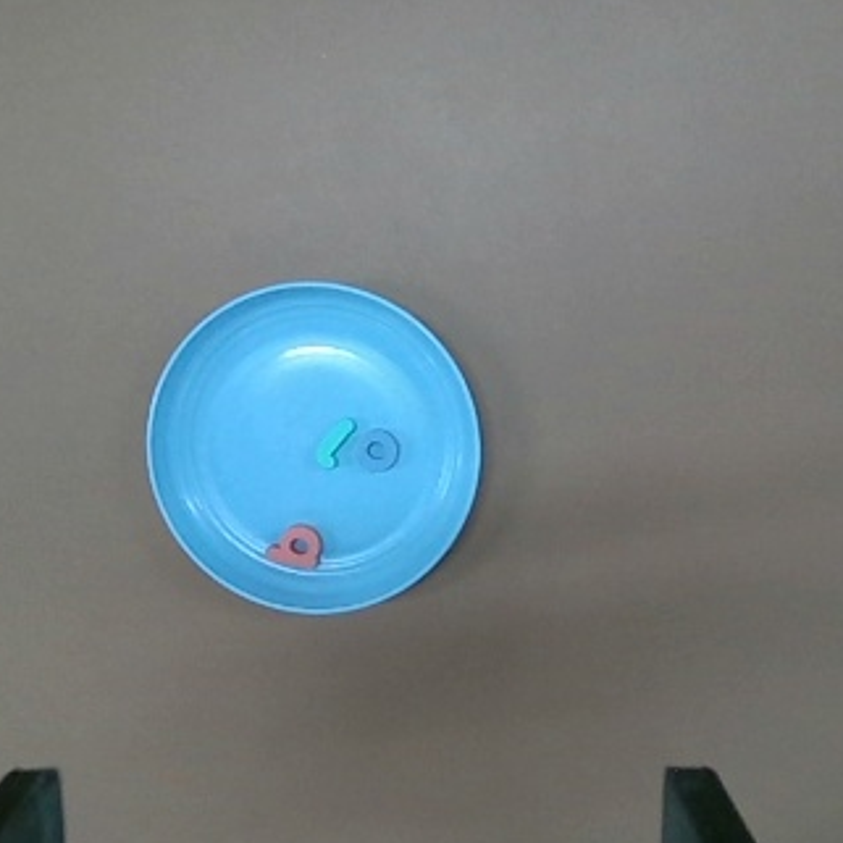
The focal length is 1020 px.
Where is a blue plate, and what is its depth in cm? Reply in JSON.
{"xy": [313, 432], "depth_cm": 61.4}
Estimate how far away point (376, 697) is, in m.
0.637
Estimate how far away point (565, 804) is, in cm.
63.6
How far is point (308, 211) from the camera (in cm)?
60.6
